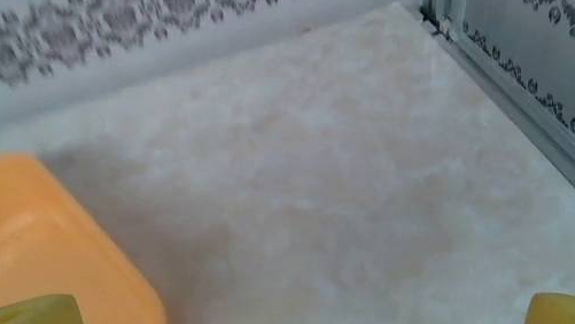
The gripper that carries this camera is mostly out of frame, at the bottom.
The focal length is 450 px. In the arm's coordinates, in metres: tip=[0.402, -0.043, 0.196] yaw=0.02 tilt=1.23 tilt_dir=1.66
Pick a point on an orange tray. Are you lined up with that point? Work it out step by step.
Orange tray: at (14, 238)
Spot straight below the gripper: below the image
Error right in the image ≈ -0.256 m
Error up in the image ≈ 0.152 m
Image right, in the arm's axes = (cos(yaw), sin(yaw)) = (cos(0.02), sin(0.02)) = (1.000, 0.020)
Image up, in the arm's axes = (-sin(yaw), cos(yaw)) = (-0.020, 1.000)
Move = error right · image right + error up · image up = -0.256 · (1.000, 0.020) + 0.152 · (-0.020, 1.000) = (-0.259, 0.147) m
Goal = tip + move = (0.402, -0.043) + (-0.259, 0.147) = (0.143, 0.104) m
Length of the move = √((-0.259)² + 0.147²) = 0.298 m
Lined up (within 0.02 m)? 0.298 ≥ 0.02, so no
